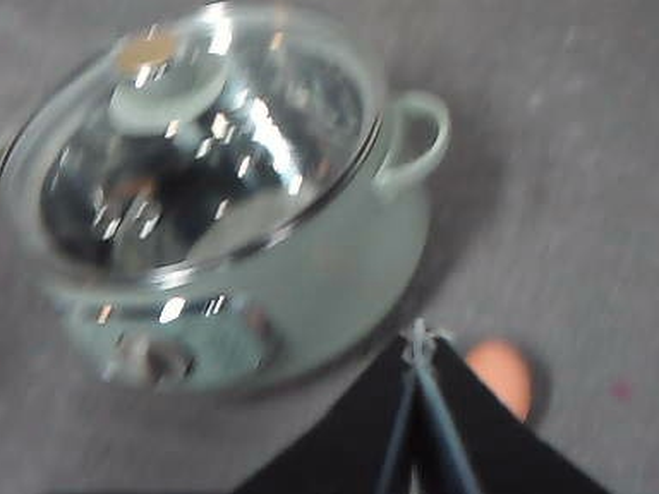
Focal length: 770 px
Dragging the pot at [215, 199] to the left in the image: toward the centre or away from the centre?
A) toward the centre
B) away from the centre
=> B
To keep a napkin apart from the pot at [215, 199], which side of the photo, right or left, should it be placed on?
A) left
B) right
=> B
